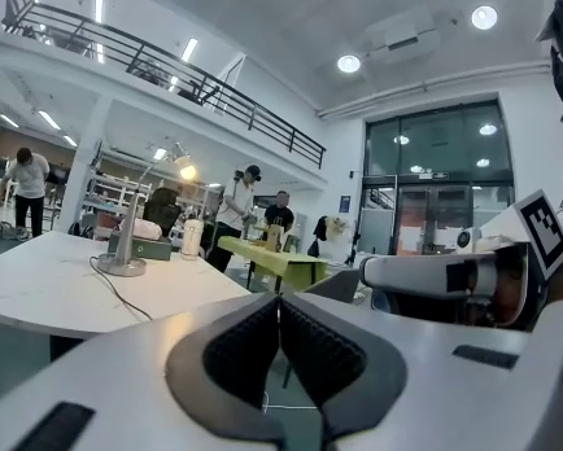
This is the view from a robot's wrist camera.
Let me know the depth of point [310, 279]. -> 6.9 feet.
Could you tell me how far apart point [221, 130] and point [310, 279] really are? -> 9.7 feet.
Could you tell me how far apart point [187, 43] and point [363, 166] really are? -> 19.6 feet.
Depth to point [153, 246], please. -> 2.3 feet.
